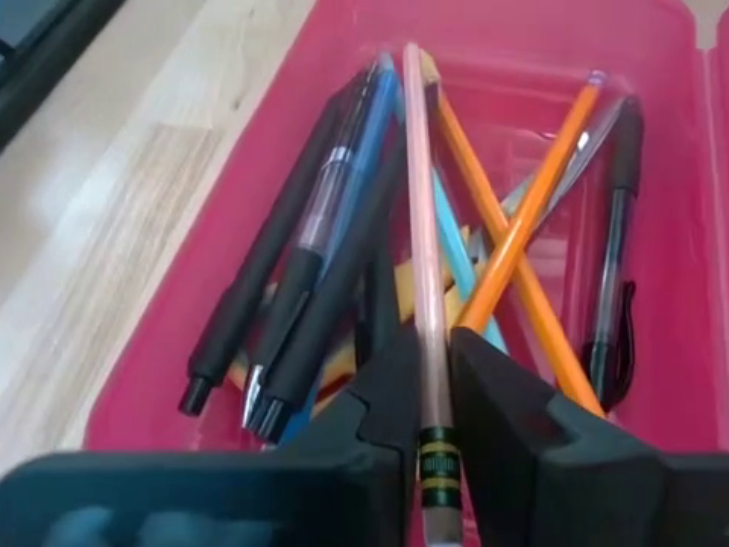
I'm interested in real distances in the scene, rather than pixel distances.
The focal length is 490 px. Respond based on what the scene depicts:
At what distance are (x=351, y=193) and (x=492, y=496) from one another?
102mm

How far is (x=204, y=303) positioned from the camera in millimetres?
141

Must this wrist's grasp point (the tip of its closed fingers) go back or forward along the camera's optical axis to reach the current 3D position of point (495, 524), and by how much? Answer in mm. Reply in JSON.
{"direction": "back", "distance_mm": 33}

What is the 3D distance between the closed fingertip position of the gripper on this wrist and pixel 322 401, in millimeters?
44

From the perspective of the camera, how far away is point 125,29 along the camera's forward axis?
0.816ft

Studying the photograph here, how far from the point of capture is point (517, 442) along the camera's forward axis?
2.51 inches

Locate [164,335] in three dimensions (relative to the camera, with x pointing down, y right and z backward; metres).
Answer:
(0.016, -0.051, -0.129)

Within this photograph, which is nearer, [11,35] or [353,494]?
[353,494]

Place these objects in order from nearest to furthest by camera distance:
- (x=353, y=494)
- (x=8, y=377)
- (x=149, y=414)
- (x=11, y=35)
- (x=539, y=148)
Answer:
(x=353, y=494)
(x=149, y=414)
(x=8, y=377)
(x=539, y=148)
(x=11, y=35)

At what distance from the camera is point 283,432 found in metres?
0.118

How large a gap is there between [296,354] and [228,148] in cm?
11.1

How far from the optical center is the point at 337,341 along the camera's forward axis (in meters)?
0.140

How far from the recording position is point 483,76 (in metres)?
0.200

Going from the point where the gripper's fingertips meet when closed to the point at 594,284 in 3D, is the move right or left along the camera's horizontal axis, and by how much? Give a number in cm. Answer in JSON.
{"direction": "right", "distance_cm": 5.7}

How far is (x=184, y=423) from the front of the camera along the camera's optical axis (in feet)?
0.435

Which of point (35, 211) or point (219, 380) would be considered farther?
point (35, 211)

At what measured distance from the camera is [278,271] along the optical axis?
152 mm

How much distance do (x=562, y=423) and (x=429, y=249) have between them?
0.061 m

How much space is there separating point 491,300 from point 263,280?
66 millimetres

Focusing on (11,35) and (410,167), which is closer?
(410,167)

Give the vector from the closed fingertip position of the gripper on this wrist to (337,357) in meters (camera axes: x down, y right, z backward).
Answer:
(0.005, -0.024, -0.031)

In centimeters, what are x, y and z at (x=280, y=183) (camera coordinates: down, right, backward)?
(-3.0, -2.8, -16.5)

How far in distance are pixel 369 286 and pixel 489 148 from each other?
0.081 metres

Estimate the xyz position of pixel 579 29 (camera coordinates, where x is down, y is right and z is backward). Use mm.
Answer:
(-95, 84, -185)

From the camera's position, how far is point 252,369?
13.1cm

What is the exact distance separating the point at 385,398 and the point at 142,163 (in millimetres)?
172

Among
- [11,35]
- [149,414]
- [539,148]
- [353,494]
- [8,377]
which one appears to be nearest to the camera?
[353,494]
